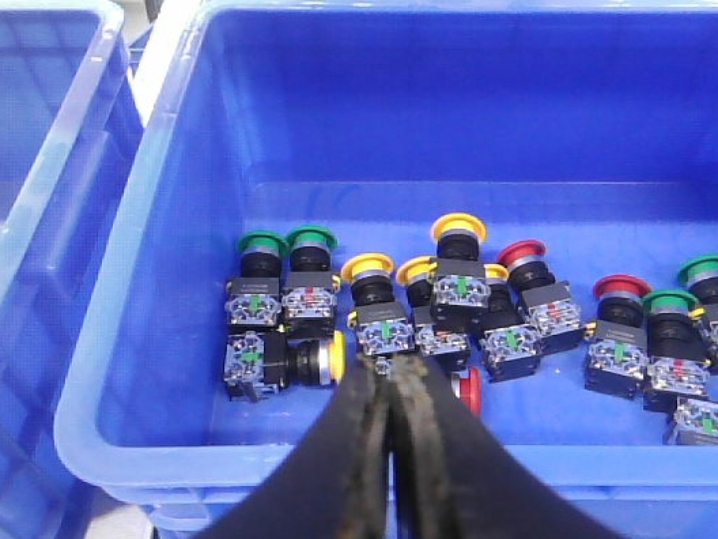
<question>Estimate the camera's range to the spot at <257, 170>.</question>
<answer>approx. 54.4 centimetres</answer>
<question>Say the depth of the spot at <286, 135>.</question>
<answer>approx. 51.8 centimetres</answer>
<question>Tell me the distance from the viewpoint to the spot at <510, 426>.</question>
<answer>approx. 42.3 centimetres</answer>
